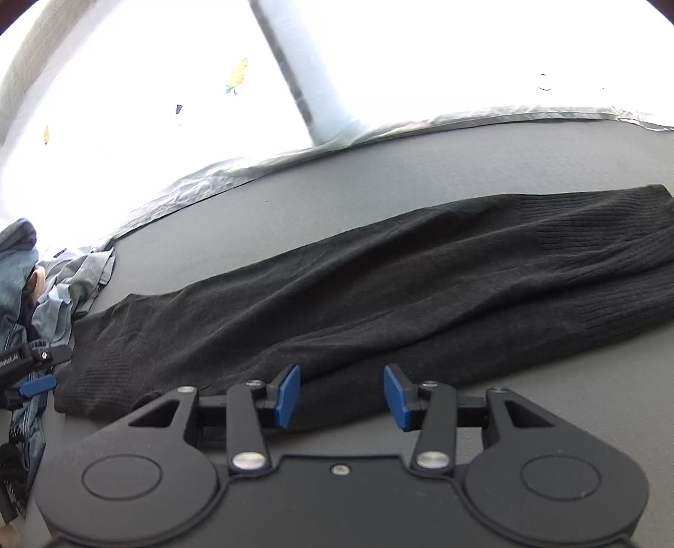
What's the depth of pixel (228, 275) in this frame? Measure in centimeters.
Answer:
30.7
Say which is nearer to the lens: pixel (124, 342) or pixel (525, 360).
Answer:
pixel (525, 360)
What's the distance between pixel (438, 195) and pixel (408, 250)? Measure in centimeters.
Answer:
9.6
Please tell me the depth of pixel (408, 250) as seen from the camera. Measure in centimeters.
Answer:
24.8
